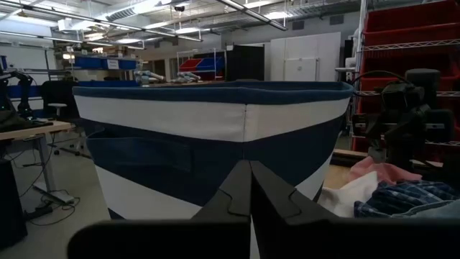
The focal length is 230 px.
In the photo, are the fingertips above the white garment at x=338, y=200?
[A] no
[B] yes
B
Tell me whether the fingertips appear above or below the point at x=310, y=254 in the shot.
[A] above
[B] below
A
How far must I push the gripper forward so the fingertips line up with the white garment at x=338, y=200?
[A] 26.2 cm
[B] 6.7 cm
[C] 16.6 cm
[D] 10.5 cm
A
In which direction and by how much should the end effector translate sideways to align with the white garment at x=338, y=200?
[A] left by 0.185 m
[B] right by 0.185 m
B
